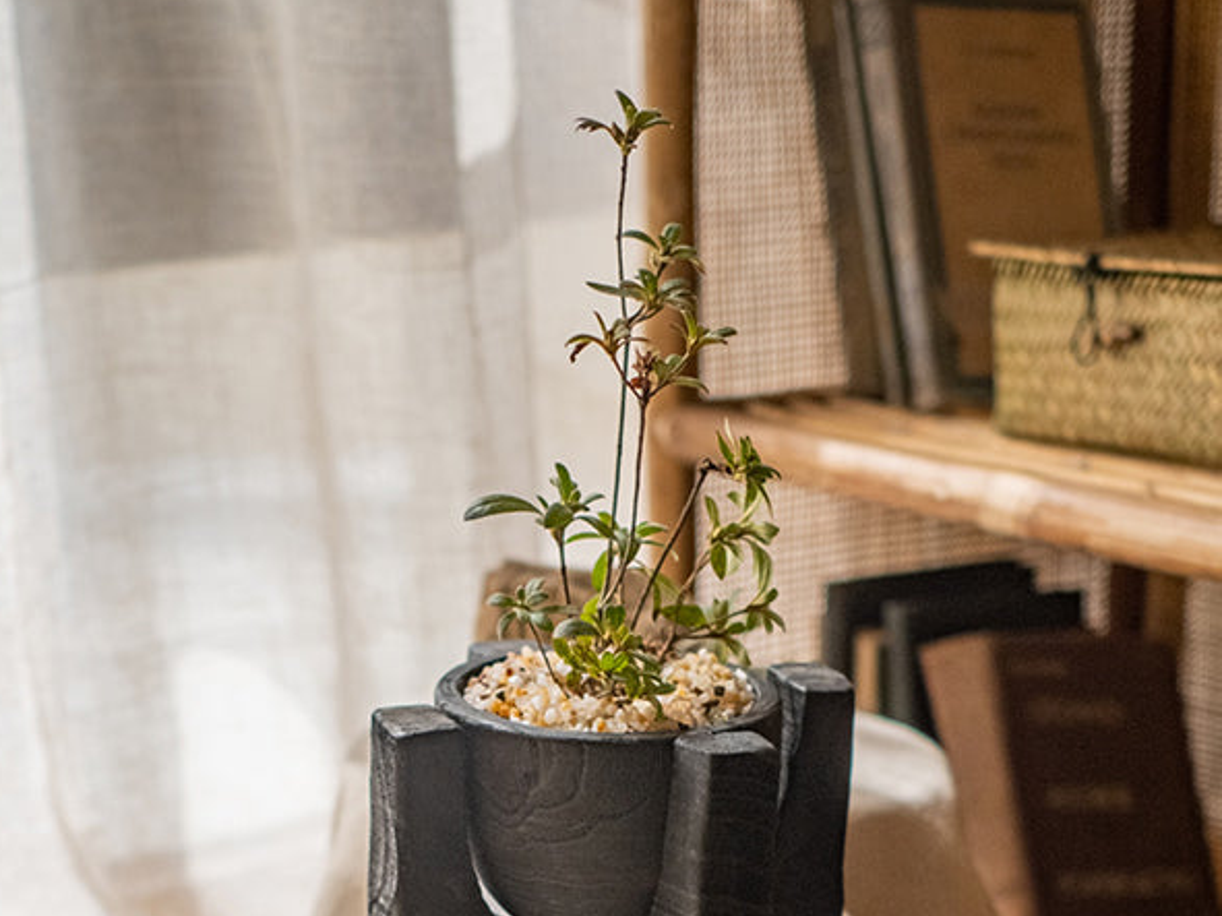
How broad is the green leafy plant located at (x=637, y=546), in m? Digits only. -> 0.10
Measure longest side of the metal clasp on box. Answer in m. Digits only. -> 0.04
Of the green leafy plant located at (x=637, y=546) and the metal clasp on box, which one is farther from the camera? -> metal clasp on box
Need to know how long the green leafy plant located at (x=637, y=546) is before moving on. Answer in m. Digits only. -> 0.21
